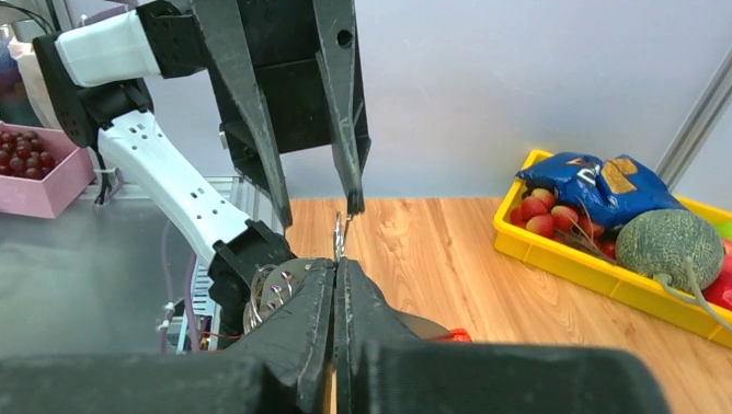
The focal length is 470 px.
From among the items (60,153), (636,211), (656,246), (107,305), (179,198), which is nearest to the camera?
(179,198)

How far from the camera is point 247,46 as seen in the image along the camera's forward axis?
0.687 ft

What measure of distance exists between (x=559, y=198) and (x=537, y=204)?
38 mm

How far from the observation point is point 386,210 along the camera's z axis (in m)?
0.80

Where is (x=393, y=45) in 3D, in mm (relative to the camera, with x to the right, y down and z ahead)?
(41, -241, 709)

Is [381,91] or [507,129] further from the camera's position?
[507,129]

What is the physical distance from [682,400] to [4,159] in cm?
101.0

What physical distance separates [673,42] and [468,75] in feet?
1.06

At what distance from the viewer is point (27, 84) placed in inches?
30.39

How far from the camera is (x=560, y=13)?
0.71 meters

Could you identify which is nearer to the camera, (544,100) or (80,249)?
(80,249)

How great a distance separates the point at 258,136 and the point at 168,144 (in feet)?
1.20

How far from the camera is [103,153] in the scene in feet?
1.70

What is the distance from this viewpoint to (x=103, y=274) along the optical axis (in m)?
0.63

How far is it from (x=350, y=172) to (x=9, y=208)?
0.72m

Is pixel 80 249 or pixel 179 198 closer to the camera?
pixel 179 198

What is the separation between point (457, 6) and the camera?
26.97 inches

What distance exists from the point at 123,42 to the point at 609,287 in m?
0.67

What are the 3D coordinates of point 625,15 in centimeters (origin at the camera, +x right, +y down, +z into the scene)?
(38.7, -28.6, 73.1)

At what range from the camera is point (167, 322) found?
1.874ft

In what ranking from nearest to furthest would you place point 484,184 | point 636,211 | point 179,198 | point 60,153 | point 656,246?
point 179,198, point 656,246, point 636,211, point 60,153, point 484,184

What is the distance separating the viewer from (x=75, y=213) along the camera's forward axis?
0.72 m

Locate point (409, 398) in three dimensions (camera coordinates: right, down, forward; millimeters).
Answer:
(3, 13, 32)
